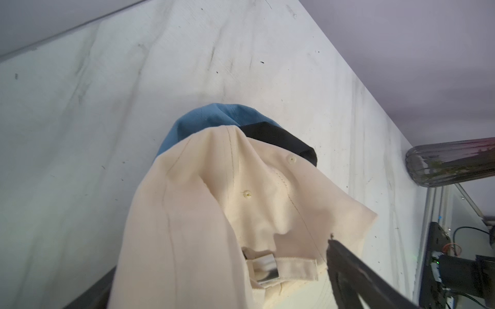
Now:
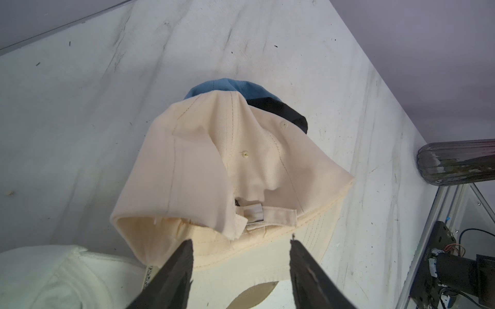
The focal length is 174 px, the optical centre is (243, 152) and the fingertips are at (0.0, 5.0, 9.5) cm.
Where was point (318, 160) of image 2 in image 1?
[336, 199]
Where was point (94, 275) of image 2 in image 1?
out of view
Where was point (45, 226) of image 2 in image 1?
out of view
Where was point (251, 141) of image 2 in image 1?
[255, 181]
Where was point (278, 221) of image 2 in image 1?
[295, 275]
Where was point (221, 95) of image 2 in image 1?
[216, 133]
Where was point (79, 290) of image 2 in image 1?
out of view
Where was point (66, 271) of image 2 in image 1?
out of view
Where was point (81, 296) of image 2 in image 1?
out of view
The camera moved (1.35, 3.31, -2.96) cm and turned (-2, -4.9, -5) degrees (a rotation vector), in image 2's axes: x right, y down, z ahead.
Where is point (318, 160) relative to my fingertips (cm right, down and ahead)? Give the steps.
Same point in image 1: (336, 199)
Lens distortion: small
With the camera's turn undone = (336, 199) rotated by (2, 4.9, 5) degrees = (351, 204)
Parallax in y = 204 - 160 = 44 px
Pixels from centre = 204 - 152 = 52 px
Depth = (focal length * move down - pixels from centre * move ahead) / parallax = (174 * 3.31 - 52 * (-2.96)) / 44 = (575.94 - (-153.92)) / 44 = 729.86 / 44 = 16.6 cm
Right of the camera = (x - centre x) * depth / focal length = (318 - 243) * 16.6 / 174 = 7.2 cm
Down from the camera = (y - centre y) * depth / focal length = (160 - 152) * 16.6 / 174 = 0.8 cm
From the fingertips = (right, down, depth) - fingertips = (7.2, 0.8, 16.6) - (0.0, 5.0, 9.5) = (7.2, -4.2, 7.1) cm
Between the fingers? no
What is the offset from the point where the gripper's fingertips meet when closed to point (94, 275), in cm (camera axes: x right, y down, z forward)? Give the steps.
Same point in image 1: out of view, so can't triangulate
Depth ≈ 15.8 cm
Right of the camera ≈ -13.6 cm
Down from the camera ≈ 10.6 cm
From the fingertips = (right, down, depth) - fingertips = (-13.6, 10.6, 15.8) - (0.0, 5.0, 9.5) = (-13.6, 5.6, 6.3) cm
Between the fingers? no
